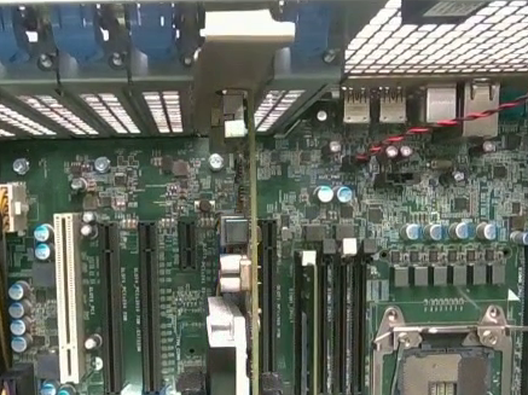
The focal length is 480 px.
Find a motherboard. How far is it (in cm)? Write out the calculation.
Pixel: (392, 248)
Edges: (10, 291), (524, 284)
Size in the image = sqrt((524 - 10)**2 + (291 - 284)**2) = 514 px
Real size ~ 27.1 cm
Depth = focal length * real size / size in the image = 480 * 27.1 / 514 = 25.3 cm
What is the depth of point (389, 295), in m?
0.251
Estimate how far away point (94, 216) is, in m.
0.240
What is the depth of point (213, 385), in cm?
13.2
